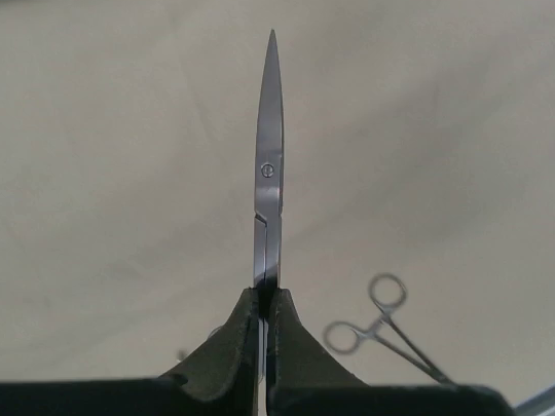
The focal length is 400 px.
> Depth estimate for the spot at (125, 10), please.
22.5 centimeters
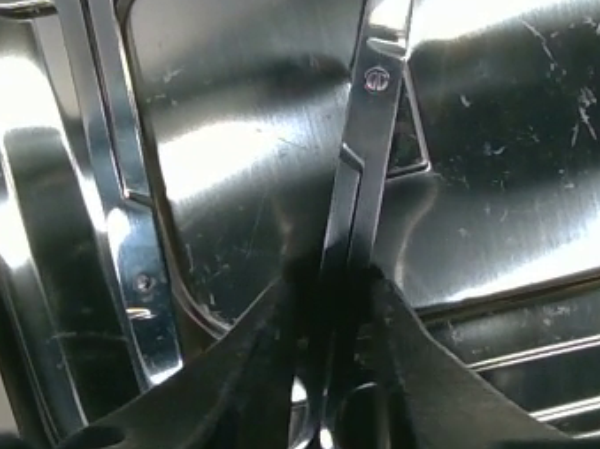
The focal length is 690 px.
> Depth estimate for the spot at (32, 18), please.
14.6 centimeters
